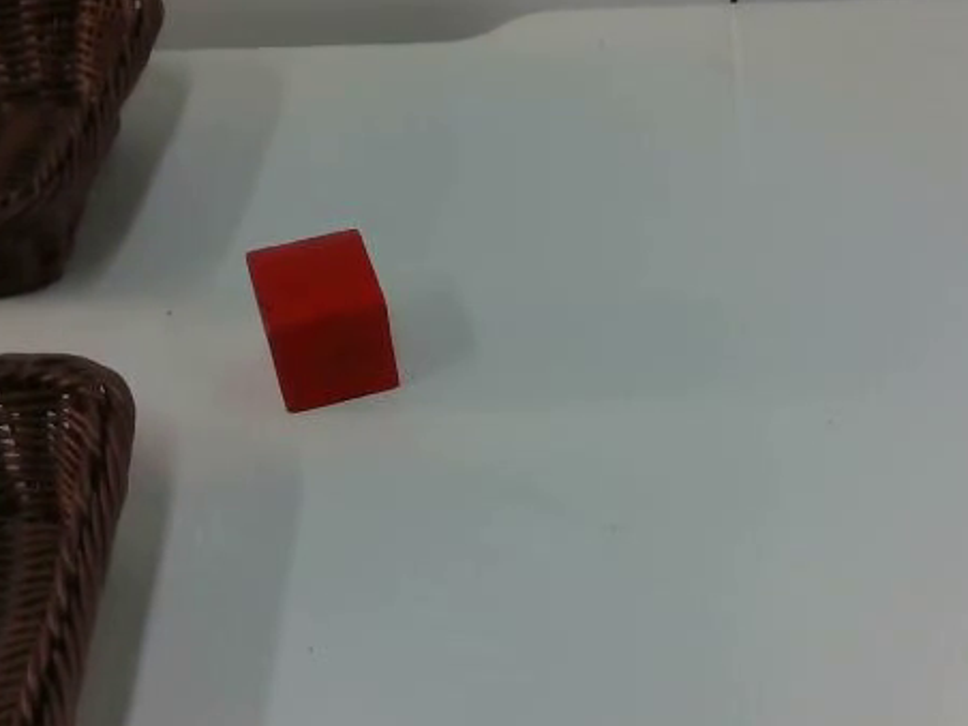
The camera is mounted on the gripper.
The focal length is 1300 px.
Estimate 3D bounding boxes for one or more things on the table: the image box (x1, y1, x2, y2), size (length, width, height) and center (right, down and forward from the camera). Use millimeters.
- red cube: [246, 229, 400, 411], [48, 46, 49], [-66, -14, 549] mm

